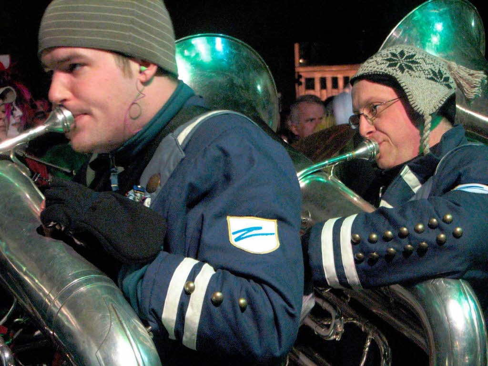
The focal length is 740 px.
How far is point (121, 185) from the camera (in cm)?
128.6
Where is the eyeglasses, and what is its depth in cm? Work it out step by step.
Position in the image: (368, 113)
Opposite edges: (349, 124), (401, 97)
Span in the image = √((401 − 349)² + (124 − 97)²) = 59 px
True span ≈ 13.4 cm
Distance from the camera = focal length × true span ÷ span in the image = 740 × 13.4 ÷ 59 = 168.1 cm
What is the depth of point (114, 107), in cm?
122.6
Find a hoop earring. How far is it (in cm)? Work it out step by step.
Position in the image: (137, 104)
Opposite edges: (132, 120), (143, 85)
Span in the image = √((143 − 132)² + (120 − 85)²) = 37 px
True span ≈ 6.2 cm
Distance from the camera = focal length × true span ÷ span in the image = 740 × 6.2 ÷ 37 = 124.0 cm
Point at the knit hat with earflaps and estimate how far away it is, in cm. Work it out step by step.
Position in the image: (421, 80)
Opposite edges: (366, 60), (472, 97)
Span in the image = √((472 − 366)² + (97 − 60)²) = 112 px
True span ≈ 24.8 cm
Distance from the camera = focal length × true span ÷ span in the image = 740 × 24.8 ÷ 112 = 163.9 cm
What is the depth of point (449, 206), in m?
1.323
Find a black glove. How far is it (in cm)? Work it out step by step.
Position in the image: (105, 221)
Opposite edges: (44, 195), (161, 243)
Span in the image = √((161 − 44)² + (243 − 195)²) = 126 px
True span ≈ 19.1 cm
Distance from the camera = focal length × true span ÷ span in the image = 740 × 19.1 ÷ 126 = 112.2 cm
